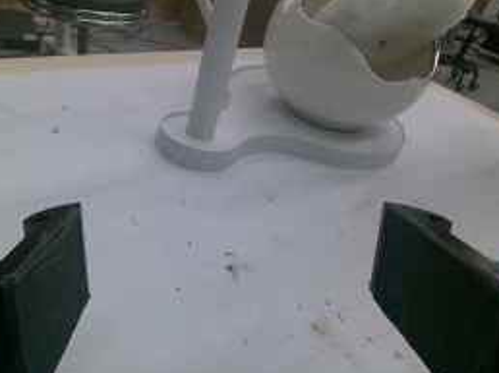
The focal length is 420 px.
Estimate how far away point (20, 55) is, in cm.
189.5
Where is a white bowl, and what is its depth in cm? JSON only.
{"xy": [345, 95], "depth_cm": 30.5}
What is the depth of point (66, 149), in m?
0.27
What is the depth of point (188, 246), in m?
0.23
